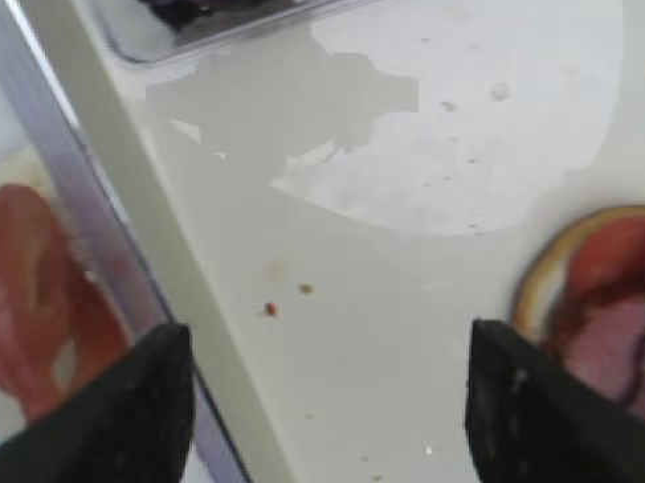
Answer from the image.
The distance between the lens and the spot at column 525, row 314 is 0.23 metres.
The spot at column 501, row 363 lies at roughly 0.10 metres from the camera.
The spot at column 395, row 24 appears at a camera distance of 0.20 metres.
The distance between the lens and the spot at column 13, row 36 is 0.19 metres.
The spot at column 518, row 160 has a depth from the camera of 0.22 metres.
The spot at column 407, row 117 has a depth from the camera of 0.21 metres.
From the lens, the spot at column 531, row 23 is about 0.20 metres away.
